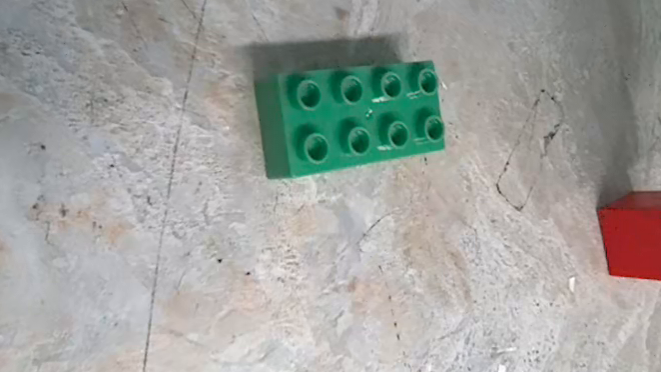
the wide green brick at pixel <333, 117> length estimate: 66mm
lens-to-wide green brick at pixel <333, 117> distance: 226mm
